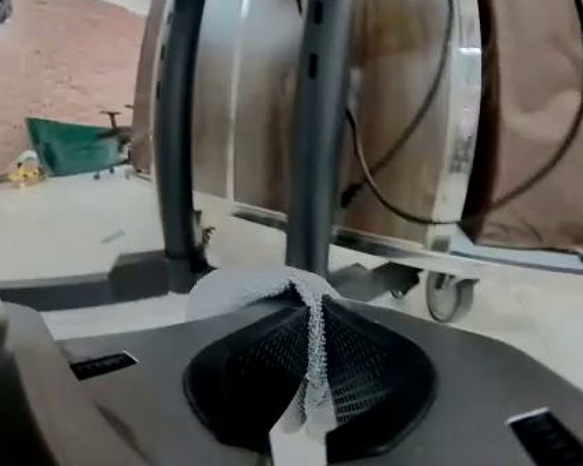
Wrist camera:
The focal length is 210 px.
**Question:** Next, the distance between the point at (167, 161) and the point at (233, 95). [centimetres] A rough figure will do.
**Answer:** about 19cm

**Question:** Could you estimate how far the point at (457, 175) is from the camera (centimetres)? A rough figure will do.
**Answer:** about 20cm

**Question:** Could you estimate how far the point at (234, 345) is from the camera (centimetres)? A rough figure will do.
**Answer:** about 8cm

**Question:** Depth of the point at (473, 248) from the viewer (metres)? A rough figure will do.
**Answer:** about 0.24m

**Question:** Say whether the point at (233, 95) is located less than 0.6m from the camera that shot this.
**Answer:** yes

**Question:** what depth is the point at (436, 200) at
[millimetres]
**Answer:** about 226mm

